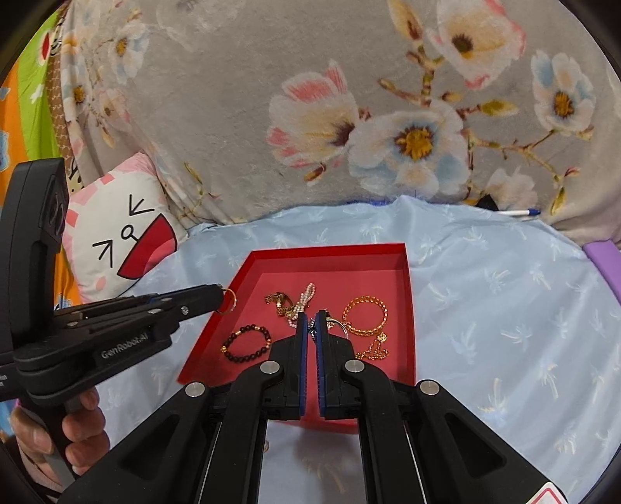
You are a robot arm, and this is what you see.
Please identify which of point (481, 383) and point (314, 94) is nearest the camera.
A) point (481, 383)
B) point (314, 94)
A
Estimate the camera's range to point (465, 91).
A) 0.077 meters
B) 0.238 meters
C) 0.135 meters
D) 0.418 meters
B
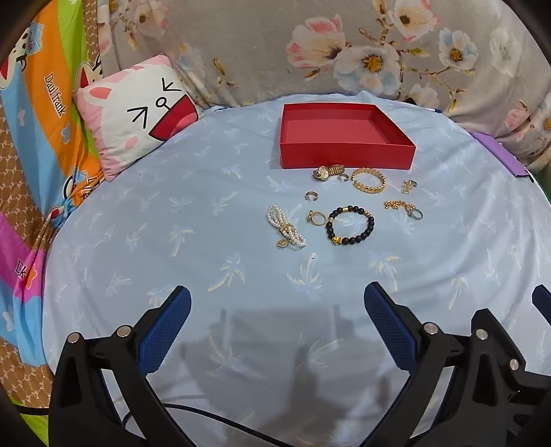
Please identify which of point (97, 248) and point (214, 361) is nearest the camera.
A) point (214, 361)
B) point (97, 248)
A
Estimate the camera's range to point (205, 121).
A) 0.546 meters
B) 0.941 meters
A
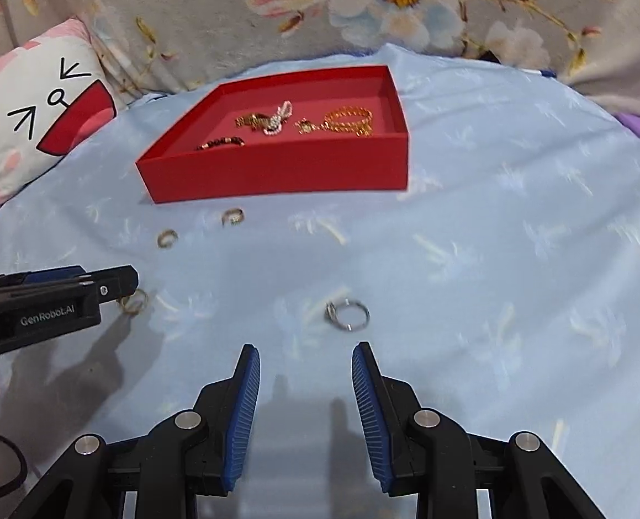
Please identify which of point (268, 121) and point (395, 415) is nearest the camera.
A) point (268, 121)
B) point (395, 415)
B
Estimate the camera's range to point (513, 268).
A) 0.198 meters
B) 0.397 meters
A
